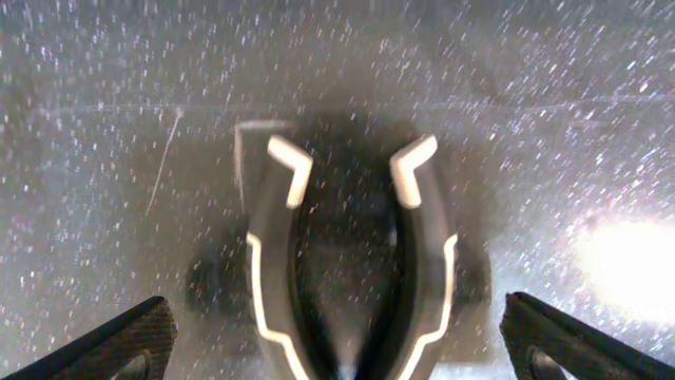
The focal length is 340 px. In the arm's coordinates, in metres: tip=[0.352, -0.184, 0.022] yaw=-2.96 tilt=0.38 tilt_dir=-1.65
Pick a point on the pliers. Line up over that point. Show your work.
Pliers: pixel (276, 264)
Spot straight below the gripper: (330, 303)
Gap right in the image ≈ -0.014 m
Gap up in the image ≈ 0.017 m
Image right, in the arm's axes = (cos(yaw), sin(yaw)) = (cos(-2.96), sin(-2.96)) = (-0.984, -0.181)
Image up, in the arm's axes = (-sin(yaw), cos(yaw)) = (0.181, -0.984)
Move = gap right × image right + gap up × image up = -0.014 × (-0.984, -0.181) + 0.017 × (0.181, -0.984) = (0.017, -0.014) m
New position = tip + move = (0.352, -0.184) + (0.017, -0.014) = (0.369, -0.198) m
Distance to move = √(0.017² + (-0.014)²) = 0.022 m
Lined up already (within 0.02 m)? 0.022 ≥ 0.02, so no
